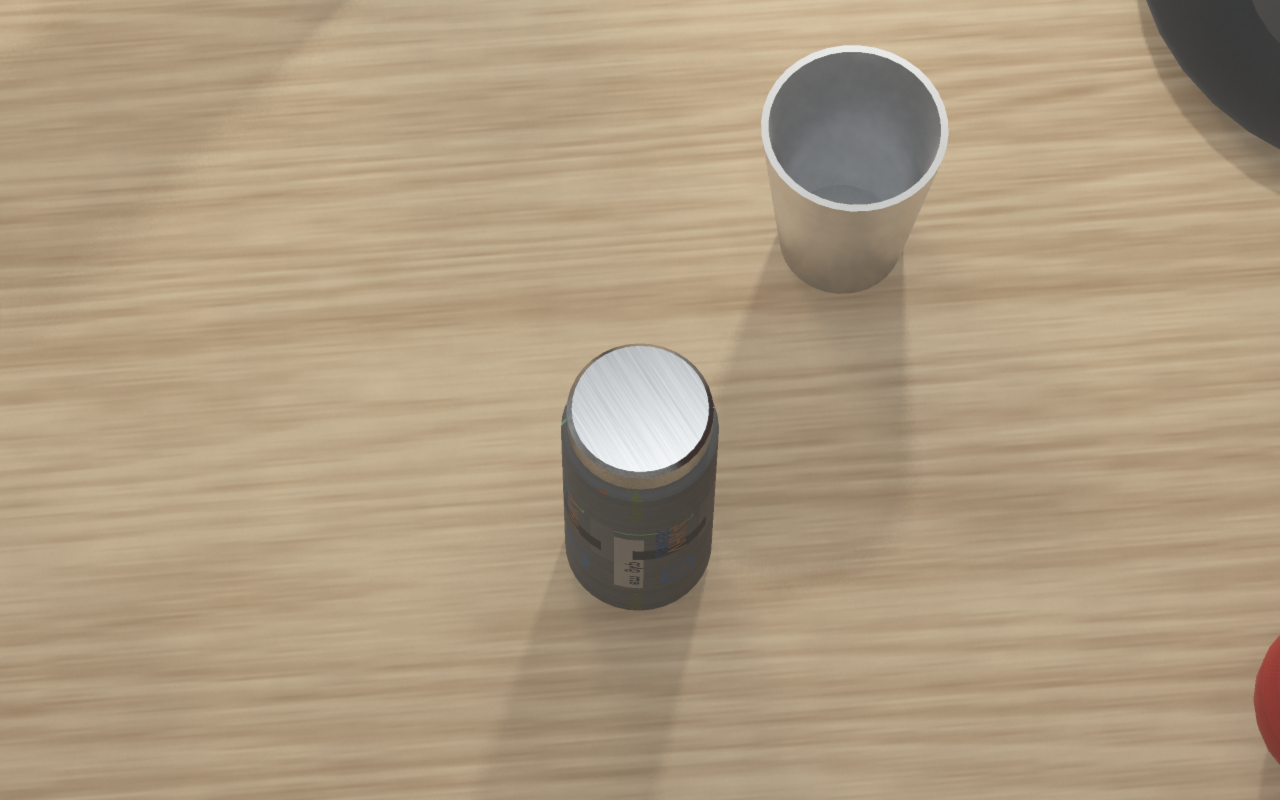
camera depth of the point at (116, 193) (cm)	160
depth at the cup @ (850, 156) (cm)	158
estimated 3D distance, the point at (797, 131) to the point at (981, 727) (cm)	26
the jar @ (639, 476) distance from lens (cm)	139
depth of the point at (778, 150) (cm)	154
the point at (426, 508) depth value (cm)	154
